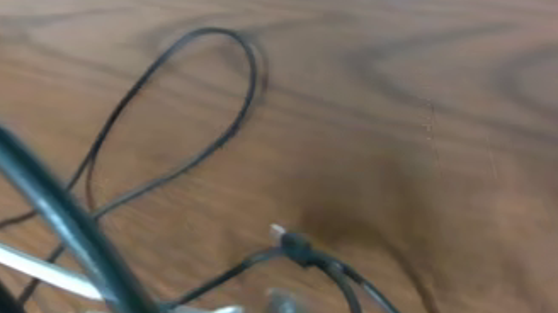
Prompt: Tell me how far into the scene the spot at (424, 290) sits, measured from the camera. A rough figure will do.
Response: 30 centimeters.

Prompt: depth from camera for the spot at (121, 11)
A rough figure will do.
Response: 52 centimeters.

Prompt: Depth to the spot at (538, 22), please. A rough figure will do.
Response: 35 centimeters.

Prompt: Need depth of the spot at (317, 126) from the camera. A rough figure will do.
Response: 37 centimeters.

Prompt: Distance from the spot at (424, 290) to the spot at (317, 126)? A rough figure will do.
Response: 13 centimeters.

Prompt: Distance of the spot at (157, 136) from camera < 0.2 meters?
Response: No.

